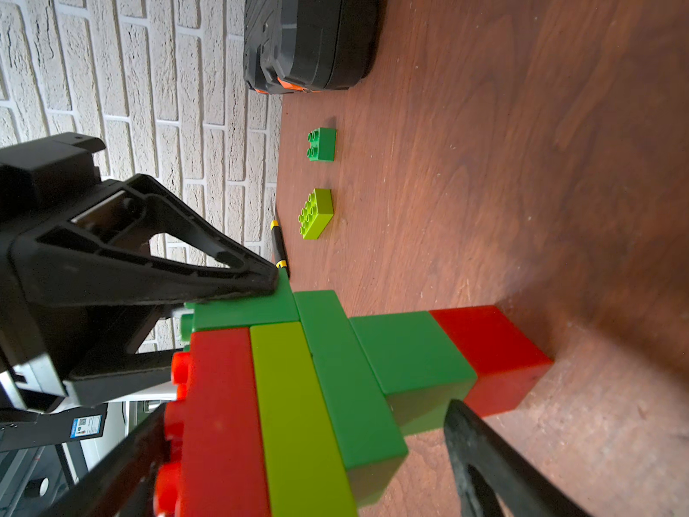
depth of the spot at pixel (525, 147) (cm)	12.7
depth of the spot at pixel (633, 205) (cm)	9.9
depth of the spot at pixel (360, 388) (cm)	9.1
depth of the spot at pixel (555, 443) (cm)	12.1
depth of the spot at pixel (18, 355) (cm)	10.3
